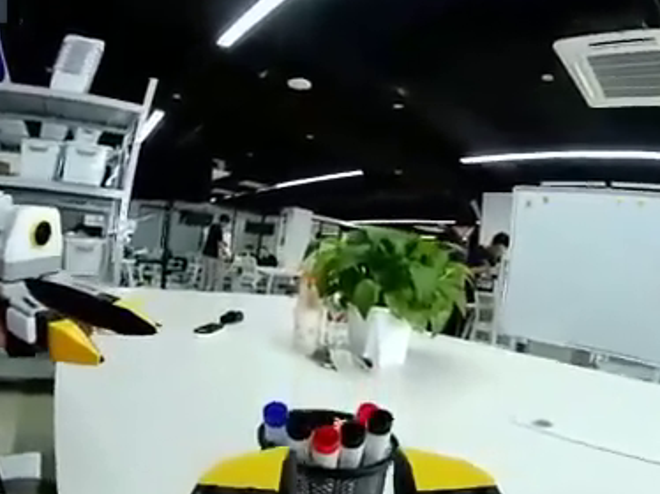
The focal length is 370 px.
If you measured the plant near [403, 272] with a tape, what would you get along its longest side, in cm? Answer: 36.3
